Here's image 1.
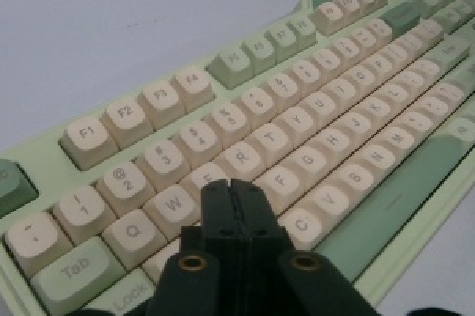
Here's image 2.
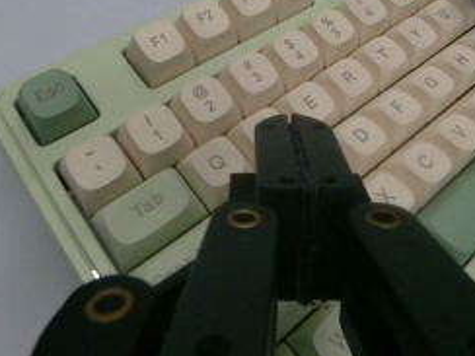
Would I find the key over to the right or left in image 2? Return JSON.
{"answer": "left"}

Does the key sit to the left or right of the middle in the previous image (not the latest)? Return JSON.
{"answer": "left"}

